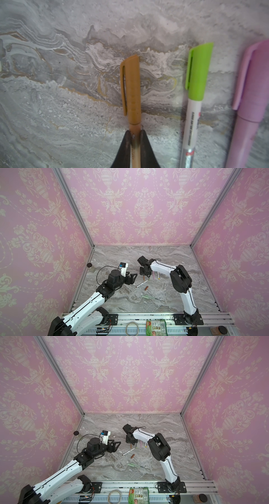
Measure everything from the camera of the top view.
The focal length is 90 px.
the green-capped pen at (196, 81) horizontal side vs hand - right
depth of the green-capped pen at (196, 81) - 74 mm
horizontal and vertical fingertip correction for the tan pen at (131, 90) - left by 2 mm and up by 44 mm
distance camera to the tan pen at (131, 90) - 82 mm
